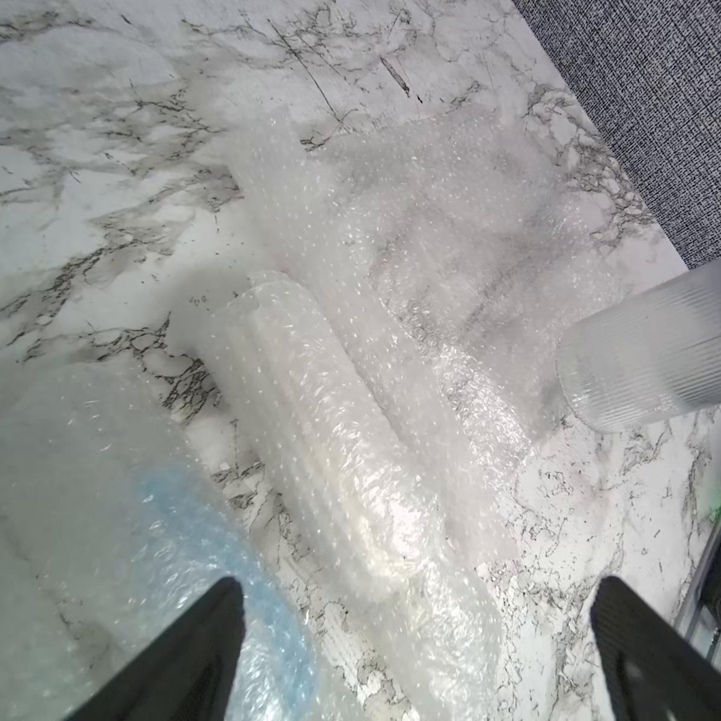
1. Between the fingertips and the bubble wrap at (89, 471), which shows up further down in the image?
the fingertips
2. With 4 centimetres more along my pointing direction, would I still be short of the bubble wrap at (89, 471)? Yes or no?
yes
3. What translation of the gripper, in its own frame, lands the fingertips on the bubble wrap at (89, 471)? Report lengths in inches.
left by 5.5, down by 1.1 and forward by 2.9
